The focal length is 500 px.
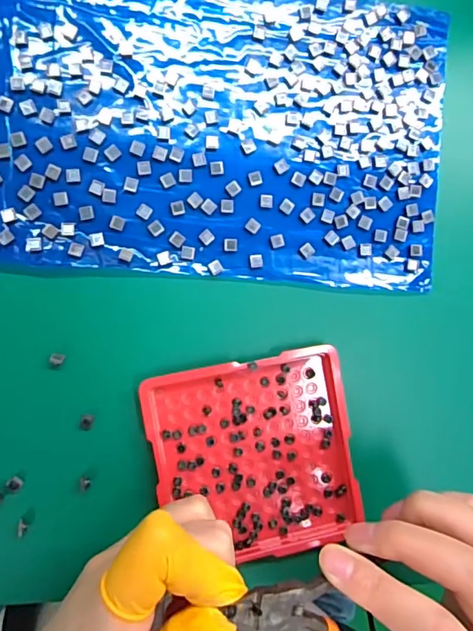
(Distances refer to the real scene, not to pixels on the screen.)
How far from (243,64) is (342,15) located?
59mm

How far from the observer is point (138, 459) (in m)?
0.24

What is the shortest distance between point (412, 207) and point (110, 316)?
16.6 centimetres

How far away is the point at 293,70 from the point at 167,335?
15.0 cm

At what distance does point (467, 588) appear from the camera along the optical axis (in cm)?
17.4

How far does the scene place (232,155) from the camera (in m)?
0.25

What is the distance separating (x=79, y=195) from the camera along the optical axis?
23.8 centimetres

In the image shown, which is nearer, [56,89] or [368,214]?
[56,89]

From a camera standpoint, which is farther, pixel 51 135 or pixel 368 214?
pixel 368 214

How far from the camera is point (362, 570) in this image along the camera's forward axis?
18.2 cm

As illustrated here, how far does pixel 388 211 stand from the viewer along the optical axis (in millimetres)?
262

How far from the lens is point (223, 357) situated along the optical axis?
0.25 m

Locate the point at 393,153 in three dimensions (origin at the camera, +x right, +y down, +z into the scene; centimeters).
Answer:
(8.3, -8.6, 26.3)

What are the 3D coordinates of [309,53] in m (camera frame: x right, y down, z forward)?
(0.037, -0.134, 0.254)

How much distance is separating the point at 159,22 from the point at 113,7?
22 mm

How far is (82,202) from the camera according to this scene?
0.24 m

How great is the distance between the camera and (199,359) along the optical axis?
9.91 inches

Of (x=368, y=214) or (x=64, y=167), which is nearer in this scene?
(x=64, y=167)

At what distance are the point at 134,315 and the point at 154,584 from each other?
123 mm

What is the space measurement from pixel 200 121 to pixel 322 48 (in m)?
0.07

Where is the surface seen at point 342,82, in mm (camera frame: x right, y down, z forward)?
(55, -121, 257)
